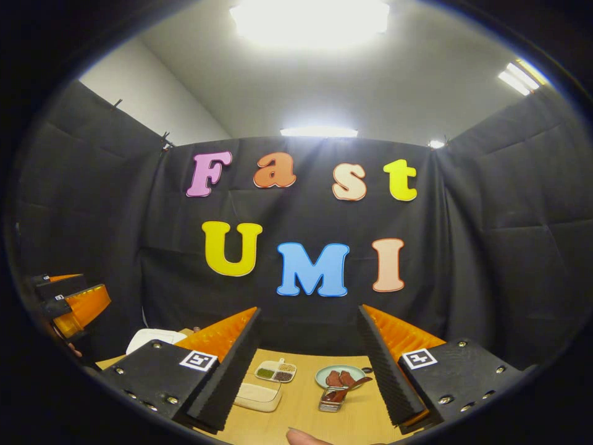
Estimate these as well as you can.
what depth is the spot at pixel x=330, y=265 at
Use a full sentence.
The camera is separated from the spot at pixel x=330, y=265 by 91 centimetres.
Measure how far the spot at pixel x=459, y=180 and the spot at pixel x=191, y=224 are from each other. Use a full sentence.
The spot at pixel x=191, y=224 lies at a distance from the spot at pixel x=459, y=180 of about 144 centimetres.
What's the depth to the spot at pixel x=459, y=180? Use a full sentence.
The camera sees the spot at pixel x=459, y=180 at a depth of 75 centimetres.
